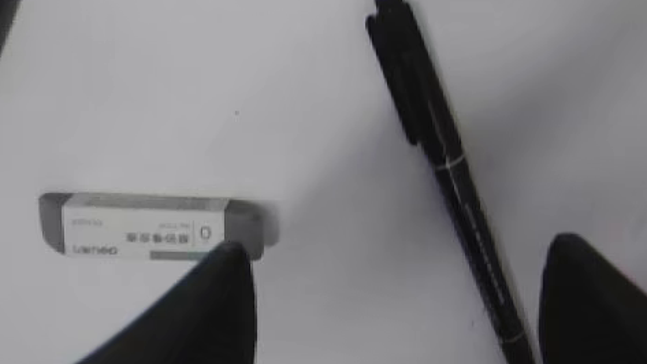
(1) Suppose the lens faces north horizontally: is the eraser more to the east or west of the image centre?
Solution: west
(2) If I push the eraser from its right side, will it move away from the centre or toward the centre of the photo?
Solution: away from the centre
